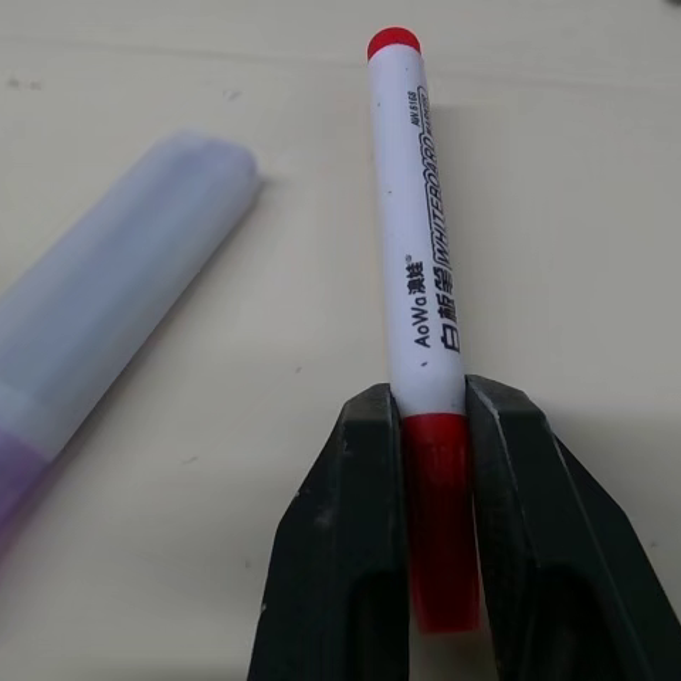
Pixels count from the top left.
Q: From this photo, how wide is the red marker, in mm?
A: about 12 mm
